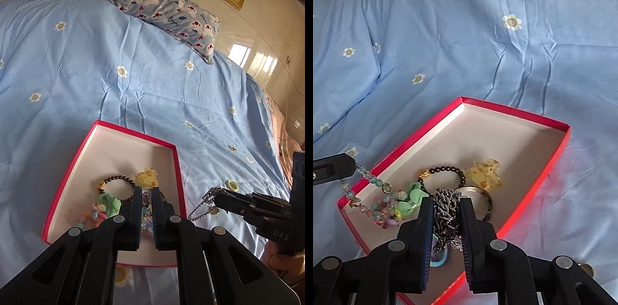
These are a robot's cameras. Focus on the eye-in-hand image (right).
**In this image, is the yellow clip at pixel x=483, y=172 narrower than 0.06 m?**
Yes

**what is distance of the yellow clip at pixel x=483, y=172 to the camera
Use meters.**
Around 0.257 m

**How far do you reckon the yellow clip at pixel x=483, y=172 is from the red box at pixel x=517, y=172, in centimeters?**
Around 4.6 cm

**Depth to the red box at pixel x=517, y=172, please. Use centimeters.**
Around 26.5 cm

